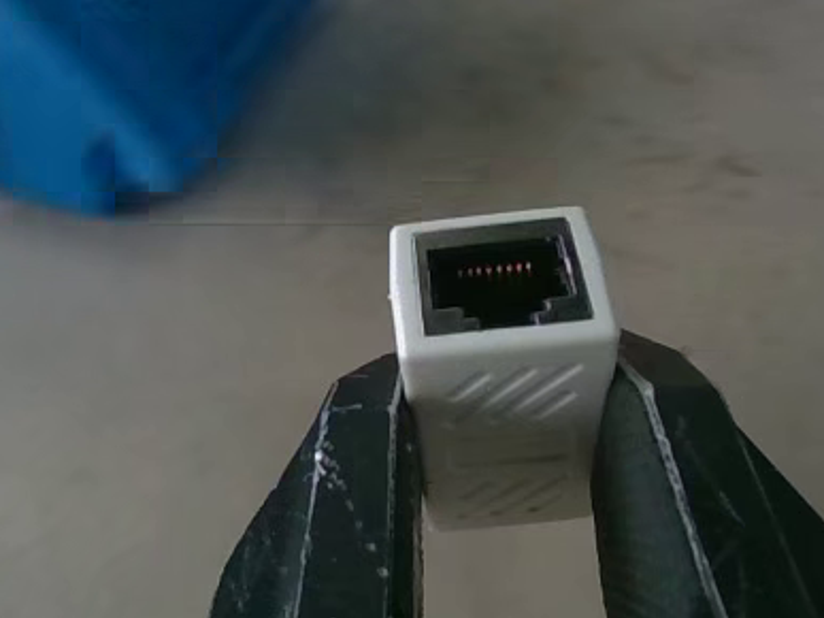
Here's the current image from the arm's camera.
estimated width of the tiny white rectangular plastic coupler at (x=503, y=361) ... 0.8 inches
the tiny white rectangular plastic coupler at (x=503, y=361) camera distance ... 3.1 inches
approx. length of the tiny white rectangular plastic coupler at (x=503, y=361) ... 1.3 inches
